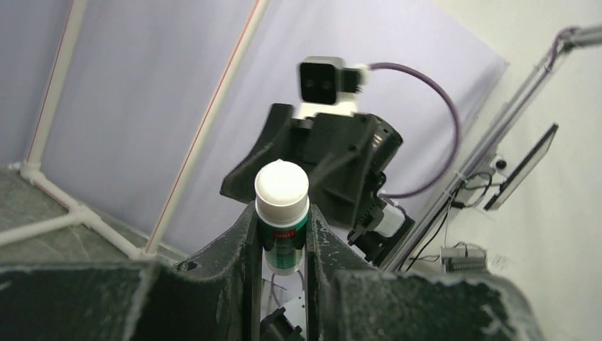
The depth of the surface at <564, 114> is 36.9 inches.
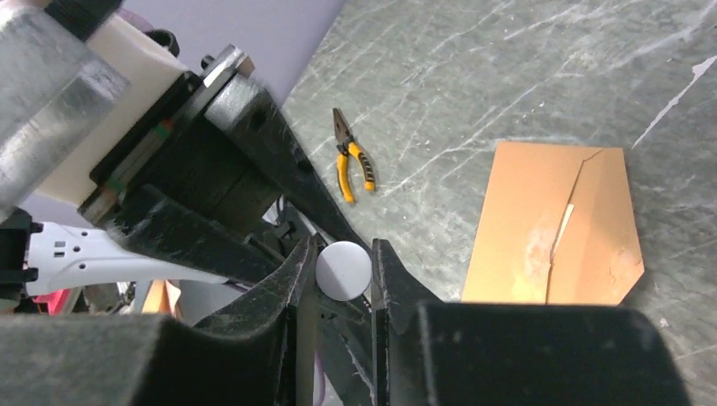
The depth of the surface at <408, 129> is 21.3 inches.
